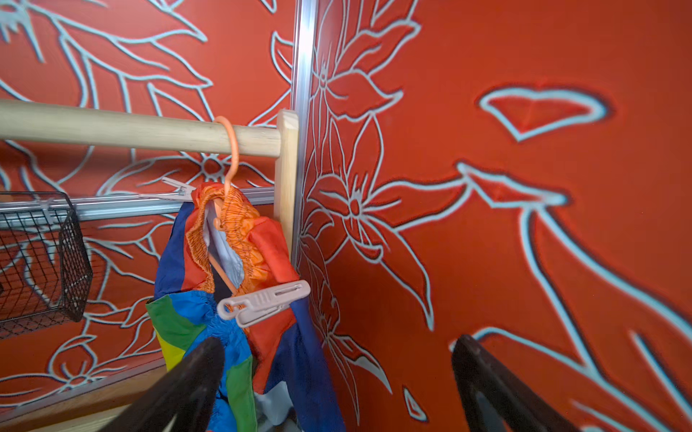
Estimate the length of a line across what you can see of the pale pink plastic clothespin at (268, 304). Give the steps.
Real span ≈ 7.0 cm
Endpoints: (219, 317), (308, 295)
Apparent span = sqrt((308 - 219)^2 + (317 - 295)^2) = 92 px
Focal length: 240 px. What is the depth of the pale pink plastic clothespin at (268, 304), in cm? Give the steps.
Distance = focal length * real span / apparent span = 240 * 7.0 / 92 = 18.3 cm
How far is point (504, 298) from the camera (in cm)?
21.9
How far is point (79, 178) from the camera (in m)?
0.411
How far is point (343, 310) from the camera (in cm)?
48.6
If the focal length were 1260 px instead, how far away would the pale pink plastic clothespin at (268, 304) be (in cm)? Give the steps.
Distance = focal length * real span / apparent span = 1260 * 7.0 / 92 = 95.9 cm
